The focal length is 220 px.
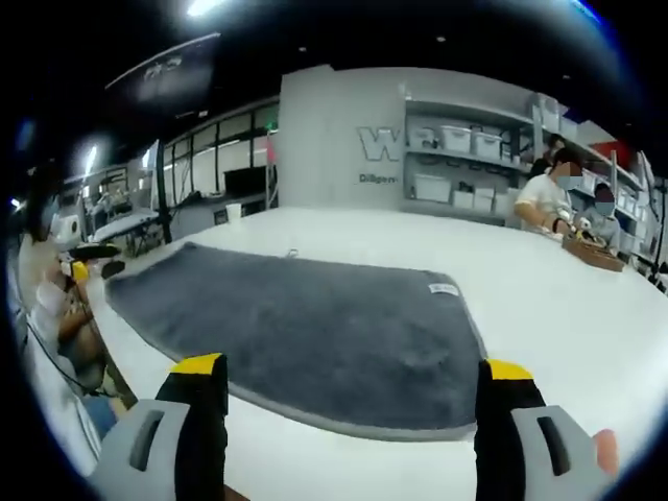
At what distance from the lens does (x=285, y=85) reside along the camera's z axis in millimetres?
2293

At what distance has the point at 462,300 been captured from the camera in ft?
1.034

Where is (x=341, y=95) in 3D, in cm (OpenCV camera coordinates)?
(-5.5, -217.3, 231.6)

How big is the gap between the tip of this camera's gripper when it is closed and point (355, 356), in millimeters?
97

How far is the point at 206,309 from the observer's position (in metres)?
0.273

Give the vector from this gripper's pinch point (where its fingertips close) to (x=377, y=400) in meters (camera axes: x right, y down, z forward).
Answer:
(0.016, 0.065, 0.034)

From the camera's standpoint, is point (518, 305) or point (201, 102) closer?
point (518, 305)

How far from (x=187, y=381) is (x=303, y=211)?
1120 mm

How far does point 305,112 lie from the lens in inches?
95.80

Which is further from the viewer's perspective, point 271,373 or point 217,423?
point 271,373

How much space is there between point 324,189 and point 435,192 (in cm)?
141.3

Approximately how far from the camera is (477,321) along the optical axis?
26.7 cm

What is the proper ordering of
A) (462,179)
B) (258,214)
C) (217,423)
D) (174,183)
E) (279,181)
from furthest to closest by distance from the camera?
1. (174,183)
2. (279,181)
3. (462,179)
4. (258,214)
5. (217,423)

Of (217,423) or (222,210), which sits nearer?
(217,423)

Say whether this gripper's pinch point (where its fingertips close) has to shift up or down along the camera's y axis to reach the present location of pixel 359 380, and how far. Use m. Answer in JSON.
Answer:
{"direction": "down", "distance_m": 0.056}

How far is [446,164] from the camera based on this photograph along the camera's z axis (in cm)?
233.3

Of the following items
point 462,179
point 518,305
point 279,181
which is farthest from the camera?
point 279,181

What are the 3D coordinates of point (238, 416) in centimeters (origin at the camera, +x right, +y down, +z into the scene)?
(-9.3, 13.6, 14.0)

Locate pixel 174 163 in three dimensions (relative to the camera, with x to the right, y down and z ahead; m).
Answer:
(-4.359, -2.481, 3.957)

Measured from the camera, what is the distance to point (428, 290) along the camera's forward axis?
345 mm

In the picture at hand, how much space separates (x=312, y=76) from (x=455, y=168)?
227.2 centimetres

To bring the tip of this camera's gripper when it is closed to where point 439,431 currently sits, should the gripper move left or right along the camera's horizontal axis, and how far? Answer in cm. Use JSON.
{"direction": "right", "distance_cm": 6.4}

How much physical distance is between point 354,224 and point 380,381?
0.695m

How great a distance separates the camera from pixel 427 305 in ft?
0.994

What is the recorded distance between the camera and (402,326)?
26.0 centimetres

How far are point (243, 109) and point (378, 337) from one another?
426.9 centimetres

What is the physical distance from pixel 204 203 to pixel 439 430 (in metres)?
2.739
